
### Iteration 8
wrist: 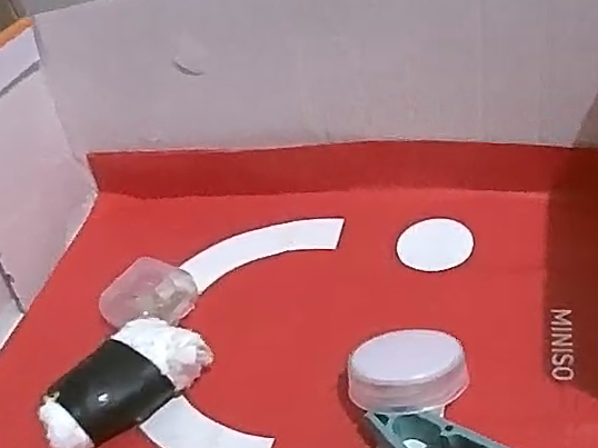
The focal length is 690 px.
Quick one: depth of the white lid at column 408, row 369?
About 21 centimeters.

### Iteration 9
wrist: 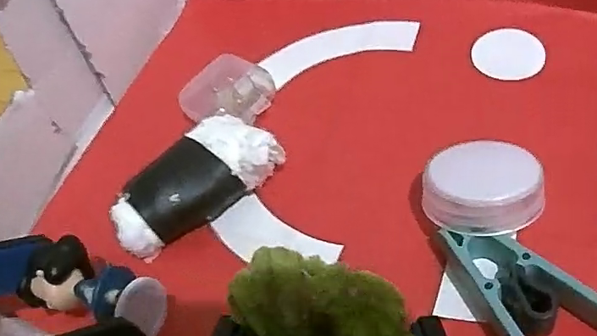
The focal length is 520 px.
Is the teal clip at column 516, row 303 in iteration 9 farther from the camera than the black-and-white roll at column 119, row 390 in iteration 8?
No.
